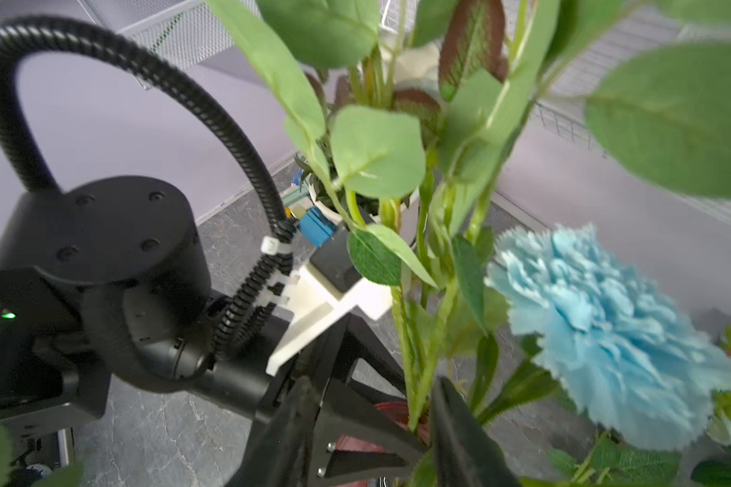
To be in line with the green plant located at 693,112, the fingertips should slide 7 centimetres right.
